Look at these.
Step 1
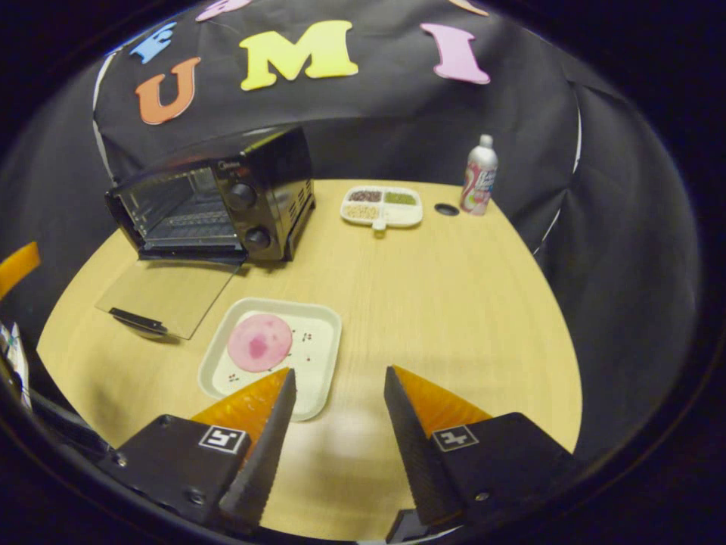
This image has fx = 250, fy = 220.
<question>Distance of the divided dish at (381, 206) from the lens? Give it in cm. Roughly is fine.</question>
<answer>Depth: 46 centimetres.</answer>
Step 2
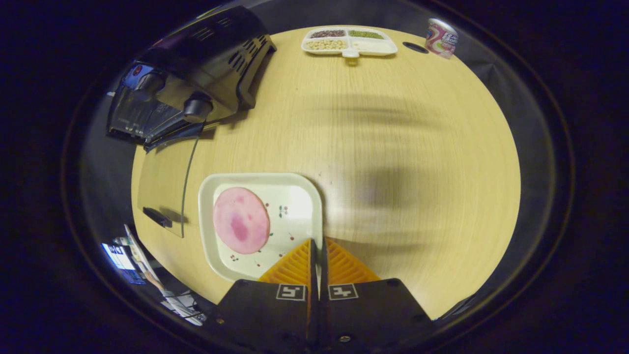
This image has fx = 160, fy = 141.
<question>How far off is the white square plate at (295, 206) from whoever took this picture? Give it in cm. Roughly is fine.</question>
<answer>About 15 centimetres.</answer>
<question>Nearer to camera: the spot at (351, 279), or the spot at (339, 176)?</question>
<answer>It looks like the spot at (351, 279) is nearer.</answer>
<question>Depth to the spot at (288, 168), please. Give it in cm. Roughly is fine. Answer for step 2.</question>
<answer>16 centimetres, roughly.</answer>
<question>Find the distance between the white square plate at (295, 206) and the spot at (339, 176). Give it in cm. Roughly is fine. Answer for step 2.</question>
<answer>I'd say 5 centimetres.</answer>
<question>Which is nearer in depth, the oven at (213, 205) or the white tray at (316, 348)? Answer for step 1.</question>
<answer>I'd say the white tray.</answer>
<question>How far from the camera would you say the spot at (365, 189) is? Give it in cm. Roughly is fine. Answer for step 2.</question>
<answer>It's about 14 centimetres away.</answer>
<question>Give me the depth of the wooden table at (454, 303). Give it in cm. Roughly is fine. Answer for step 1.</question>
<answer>It's 30 centimetres away.</answer>
